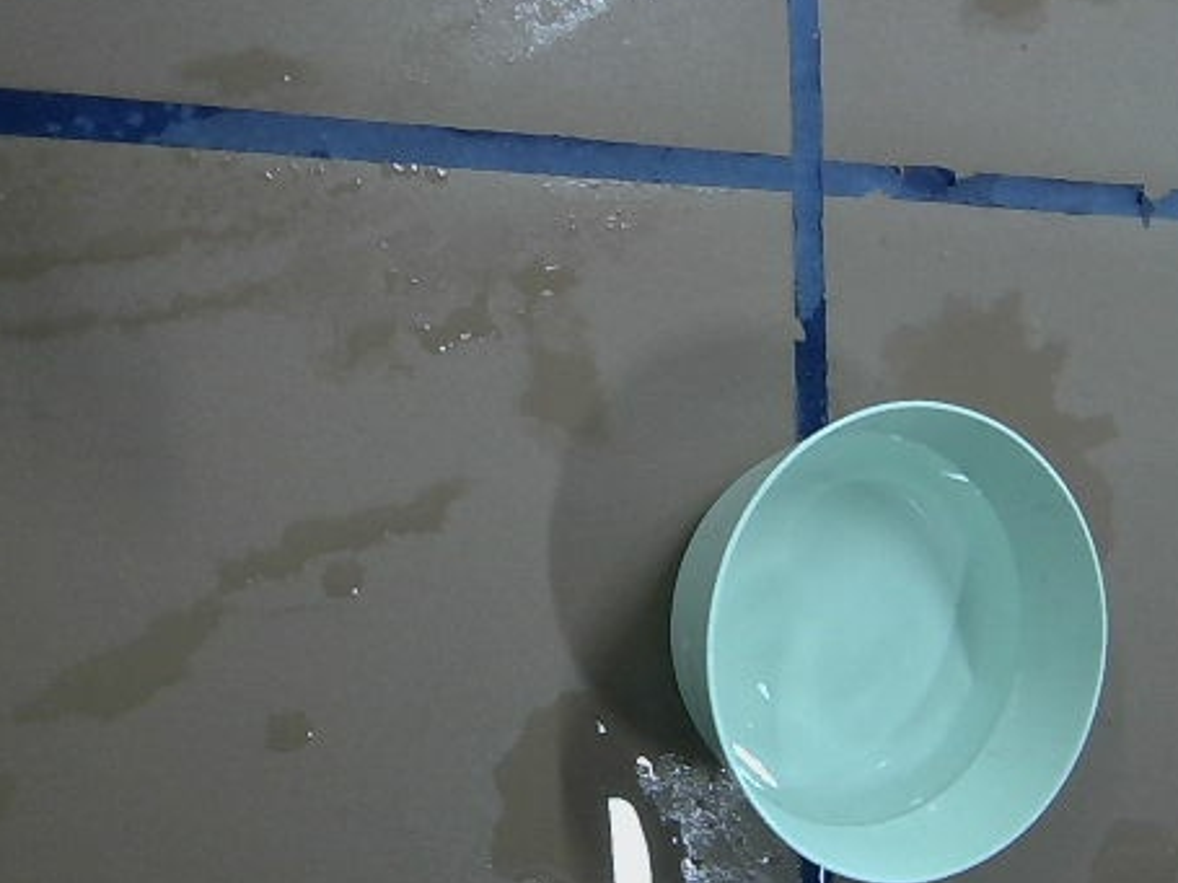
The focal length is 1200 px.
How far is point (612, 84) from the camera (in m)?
0.316
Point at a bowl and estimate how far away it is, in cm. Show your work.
Pixel: (891, 604)
Endpoints: (728, 763), (1080, 516)
Size in pixels = sqrt((1080 - 728)^2 + (763 - 516)^2) = 430 px
Physical size ≈ 11.4 cm
Distance = focal length * physical size / size in pixels = 1200 * 11.4 / 430 = 31.8 cm
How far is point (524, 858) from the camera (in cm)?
30.5
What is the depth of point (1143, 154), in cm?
38.4
